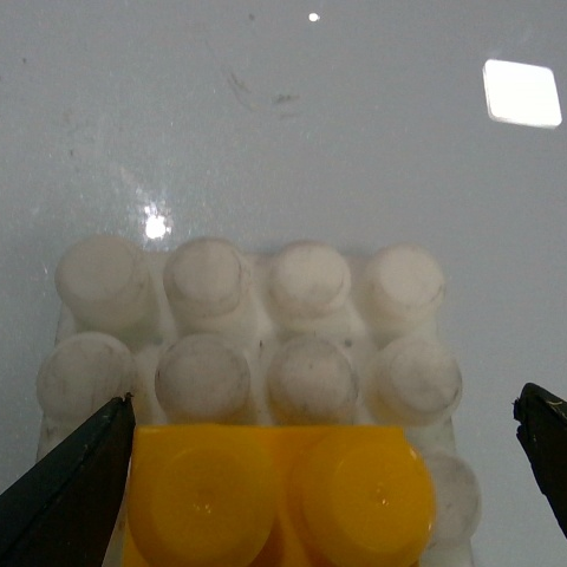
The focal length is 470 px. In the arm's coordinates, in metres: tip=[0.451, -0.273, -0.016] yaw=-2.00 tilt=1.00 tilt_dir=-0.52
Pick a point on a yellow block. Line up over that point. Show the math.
Yellow block: at (282, 496)
Going straight down, the gripper lands at: (295, 407)
Gap right in the picture ≈ -0.007 m
Gap up in the picture ≈ -0.022 m
Picture right, in the arm's axes = (cos(yaw), sin(yaw)) = (cos(-2.00), sin(-2.00)) = (-0.416, -0.909)
Picture up, in the arm's axes = (-sin(yaw), cos(yaw)) = (0.909, -0.416)
Move = gap right · picture right + gap up · picture up = -0.007 · (-0.416, -0.909) + (-0.022) · (0.909, -0.416) = (-0.017, 0.016) m
Goal = tip + move = (0.451, -0.273) + (-0.017, 0.016) = (0.434, -0.257) m
Distance to move = √((-0.017)² + 0.016²) = 0.023 m
Lined up to begin with (within 0.02 m)? 0.023 ≥ 0.02, so no
